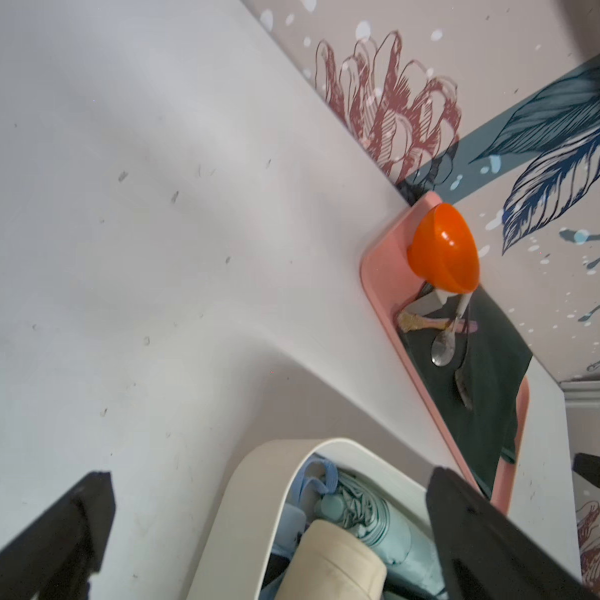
fingertips to the pink tray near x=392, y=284 under 6.3 inches?
[1] Yes [2] No
2
